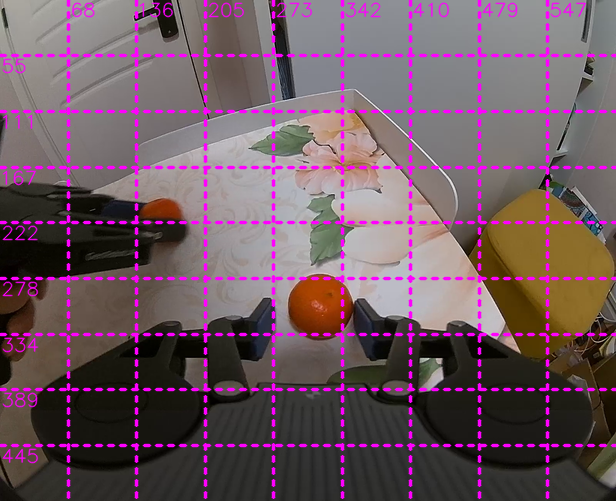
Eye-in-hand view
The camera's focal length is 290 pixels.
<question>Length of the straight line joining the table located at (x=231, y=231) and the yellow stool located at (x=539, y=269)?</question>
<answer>Around 27.4 inches</answer>
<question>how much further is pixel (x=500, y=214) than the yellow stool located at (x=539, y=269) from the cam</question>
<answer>Around 4.6 inches</answer>
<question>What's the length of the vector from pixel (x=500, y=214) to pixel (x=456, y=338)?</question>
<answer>Around 29.3 inches</answer>
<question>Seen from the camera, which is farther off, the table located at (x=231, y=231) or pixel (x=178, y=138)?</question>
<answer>Pixel (x=178, y=138)</answer>
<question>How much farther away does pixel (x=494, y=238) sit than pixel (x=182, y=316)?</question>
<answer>Around 16.9 inches</answer>
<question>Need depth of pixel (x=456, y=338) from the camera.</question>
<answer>Around 3.0 inches</answer>
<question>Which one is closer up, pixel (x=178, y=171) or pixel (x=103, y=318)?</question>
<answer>Pixel (x=103, y=318)</answer>
